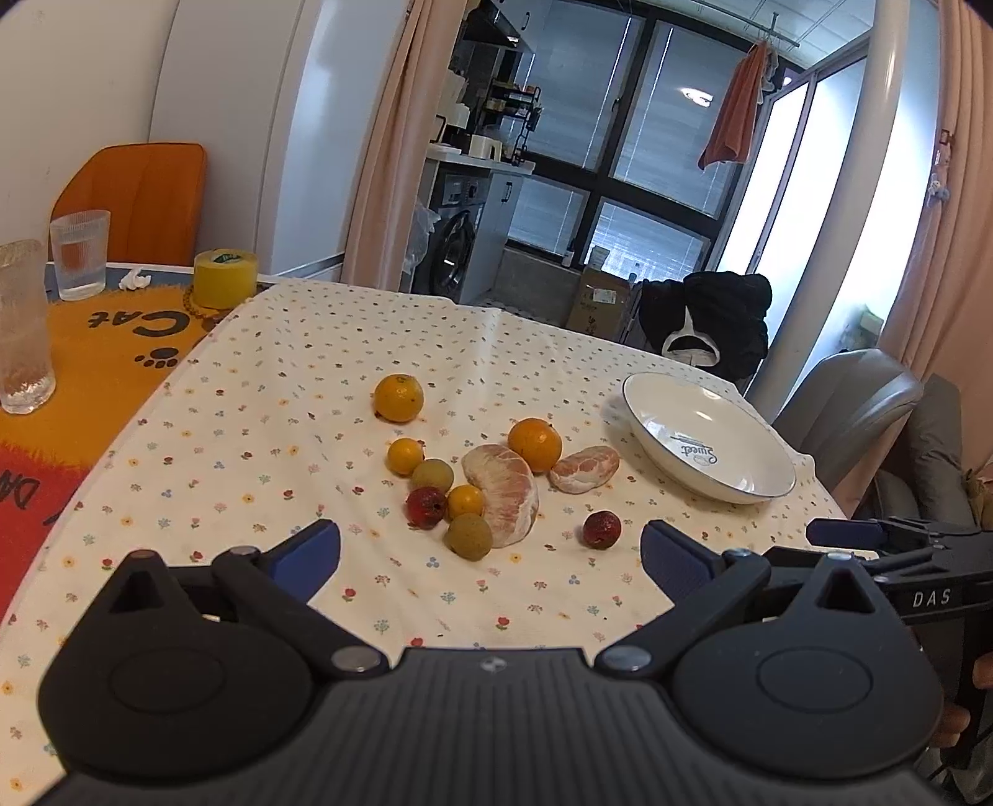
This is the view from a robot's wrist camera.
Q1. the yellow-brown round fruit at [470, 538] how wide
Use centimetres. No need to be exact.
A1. Approximately 3 centimetres.

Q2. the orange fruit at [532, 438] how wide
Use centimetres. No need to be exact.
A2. Approximately 4 centimetres.

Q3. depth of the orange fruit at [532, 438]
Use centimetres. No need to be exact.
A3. Approximately 34 centimetres.

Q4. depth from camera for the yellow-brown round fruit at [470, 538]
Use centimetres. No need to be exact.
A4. Approximately 26 centimetres.

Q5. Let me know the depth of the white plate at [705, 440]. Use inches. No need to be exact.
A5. Approximately 19 inches.

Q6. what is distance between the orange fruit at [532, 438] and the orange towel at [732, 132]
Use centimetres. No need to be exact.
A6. Approximately 215 centimetres.

